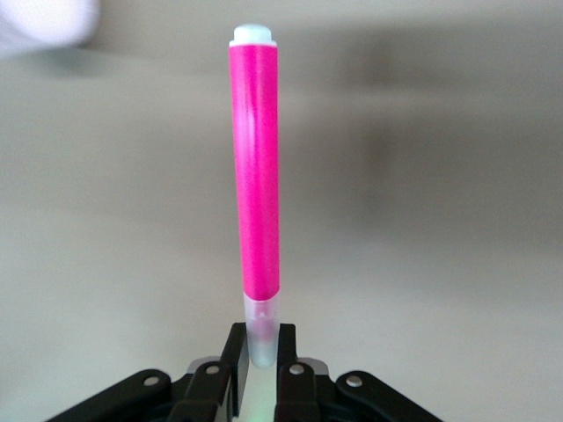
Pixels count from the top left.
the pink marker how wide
1.4 centimeters
